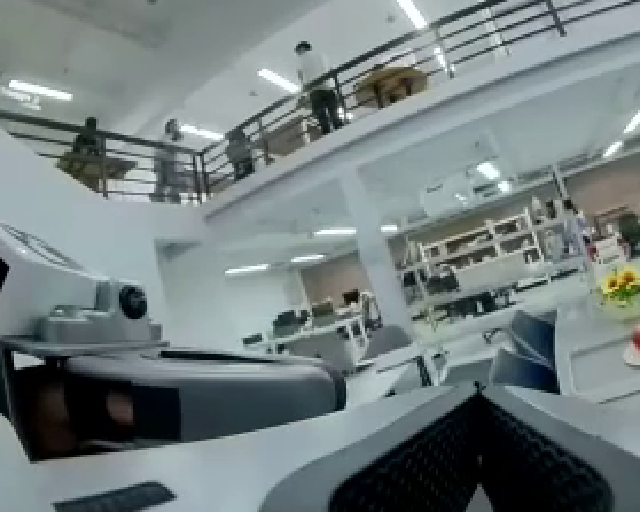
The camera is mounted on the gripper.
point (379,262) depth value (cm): 375
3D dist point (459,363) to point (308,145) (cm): 316
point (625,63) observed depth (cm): 204
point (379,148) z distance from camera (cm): 363
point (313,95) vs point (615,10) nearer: point (615,10)
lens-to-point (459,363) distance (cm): 393
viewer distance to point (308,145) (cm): 408
